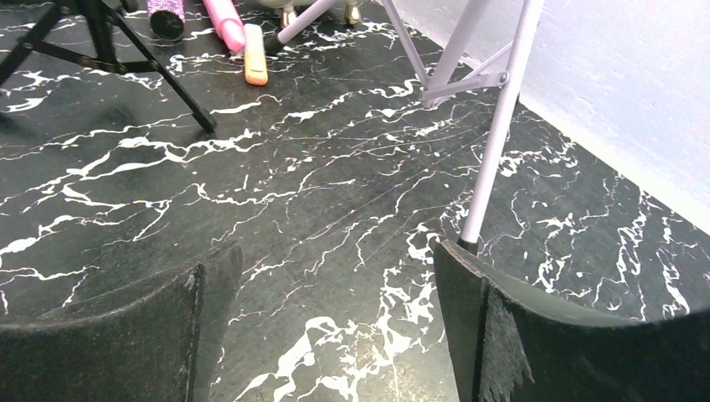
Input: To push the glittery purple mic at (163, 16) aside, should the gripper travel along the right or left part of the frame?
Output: left
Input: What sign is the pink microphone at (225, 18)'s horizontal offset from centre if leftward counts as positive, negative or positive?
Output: positive
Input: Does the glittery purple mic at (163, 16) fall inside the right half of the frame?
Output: no
